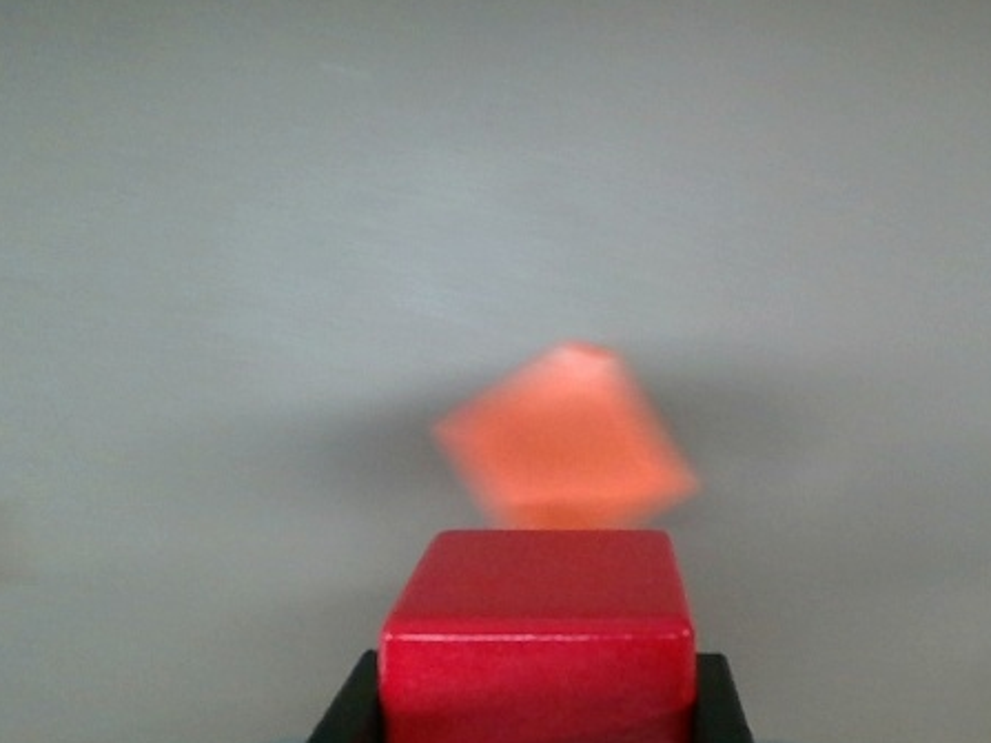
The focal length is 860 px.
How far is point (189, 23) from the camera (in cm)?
28.0
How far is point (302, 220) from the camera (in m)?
0.287
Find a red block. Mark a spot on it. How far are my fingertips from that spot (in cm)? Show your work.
Where the fingertips would meet: at (542, 698), depth ≈ 16.4 cm
Red block: at (535, 699), depth ≈ 13.8 cm
Forward = object depth − fingertip depth = 13.8 − 16.4 = -2.6 cm
Right of the fingertips ≈ 0.0 cm
Down from the fingertips ≈ -1.0 cm
Total distance = √(forward² + right² + down²) = √((-2.6)² + 0.0² + (-1.0)²) = 2.8 cm
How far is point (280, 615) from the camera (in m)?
0.294
